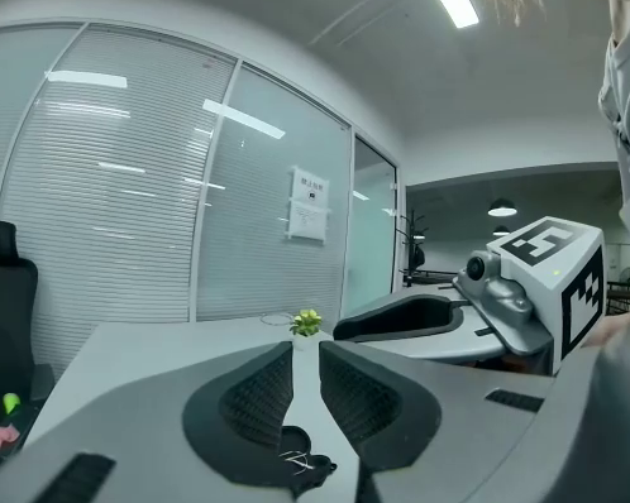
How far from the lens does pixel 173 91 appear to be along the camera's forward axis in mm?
662

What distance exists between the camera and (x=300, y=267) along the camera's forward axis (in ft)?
4.026

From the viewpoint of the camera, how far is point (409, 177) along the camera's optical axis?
2.194 m

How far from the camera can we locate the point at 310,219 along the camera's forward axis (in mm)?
1263

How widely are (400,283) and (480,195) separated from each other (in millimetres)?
1461

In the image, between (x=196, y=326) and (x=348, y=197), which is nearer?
(x=196, y=326)

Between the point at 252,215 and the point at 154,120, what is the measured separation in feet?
2.320

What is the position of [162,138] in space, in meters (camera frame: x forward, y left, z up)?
(0.672, 0.717, 0.543)

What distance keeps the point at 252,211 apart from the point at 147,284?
641 mm

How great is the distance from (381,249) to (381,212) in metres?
0.387

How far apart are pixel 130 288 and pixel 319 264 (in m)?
1.099

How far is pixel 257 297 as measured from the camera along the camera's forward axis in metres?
1.038

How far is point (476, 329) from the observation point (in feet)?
0.305

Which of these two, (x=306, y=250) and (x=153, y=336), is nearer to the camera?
(x=153, y=336)

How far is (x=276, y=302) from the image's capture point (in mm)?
1117

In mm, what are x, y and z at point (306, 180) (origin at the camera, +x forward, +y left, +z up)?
(1232, 52, 480)

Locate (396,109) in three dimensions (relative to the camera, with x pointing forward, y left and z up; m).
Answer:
(2.191, -1.151, 1.969)

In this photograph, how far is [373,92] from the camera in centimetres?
184.3

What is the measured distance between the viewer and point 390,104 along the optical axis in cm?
208.2

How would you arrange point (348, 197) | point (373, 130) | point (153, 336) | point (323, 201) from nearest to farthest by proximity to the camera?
point (153, 336) < point (323, 201) < point (348, 197) < point (373, 130)

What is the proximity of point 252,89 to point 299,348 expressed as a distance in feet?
4.806

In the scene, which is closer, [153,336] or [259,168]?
[153,336]

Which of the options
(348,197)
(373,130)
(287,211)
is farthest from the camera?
(373,130)
